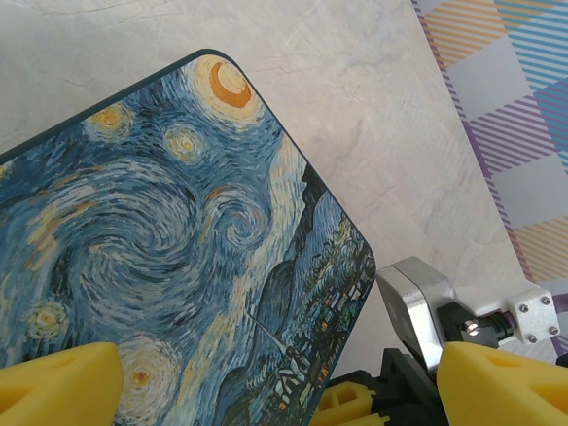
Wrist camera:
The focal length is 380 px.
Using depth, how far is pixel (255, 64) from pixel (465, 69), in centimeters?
Looks like 42.5 centimeters.
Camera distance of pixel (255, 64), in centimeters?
The depth is 28.6 centimeters.
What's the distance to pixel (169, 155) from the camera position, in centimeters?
12.8 centimeters from the camera.
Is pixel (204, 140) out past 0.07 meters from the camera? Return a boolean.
True
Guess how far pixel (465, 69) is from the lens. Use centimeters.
Estimated at 57.5 centimeters.
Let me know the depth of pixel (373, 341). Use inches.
Roughly 11.2 inches from the viewpoint.
